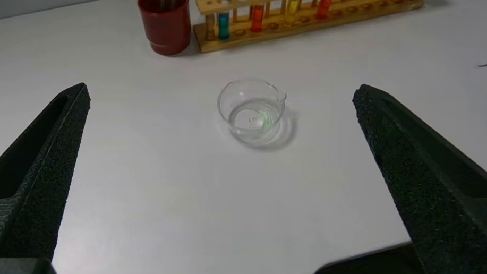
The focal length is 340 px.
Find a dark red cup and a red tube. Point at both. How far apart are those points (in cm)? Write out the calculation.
Dark red cup: pixel (165, 20), depth ≈ 51.8 cm
Red tube: pixel (257, 13), depth ≈ 55.1 cm
Offset in the image plane ≈ 14.7 cm
Depth offset = 55.1 − 51.8 = 3.3 cm
Straight-line distance = √(offset in the image plane² + depth offset²) = √(14.7² + 3.3²) = 15.1 cm
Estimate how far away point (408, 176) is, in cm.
9.1
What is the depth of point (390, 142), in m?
0.100
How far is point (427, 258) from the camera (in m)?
0.082
